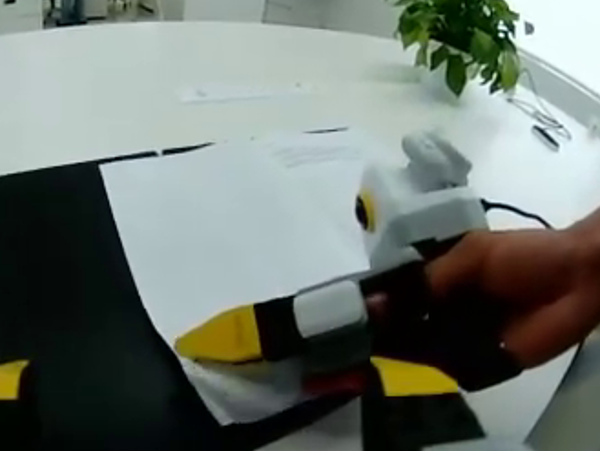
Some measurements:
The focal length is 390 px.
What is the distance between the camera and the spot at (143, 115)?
0.47m

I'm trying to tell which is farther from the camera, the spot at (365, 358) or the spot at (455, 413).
the spot at (365, 358)

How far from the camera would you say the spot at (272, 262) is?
0.31m

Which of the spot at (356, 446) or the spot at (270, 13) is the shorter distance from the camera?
the spot at (356, 446)

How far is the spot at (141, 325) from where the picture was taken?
0.24m

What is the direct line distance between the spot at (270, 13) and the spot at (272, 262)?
3.84m

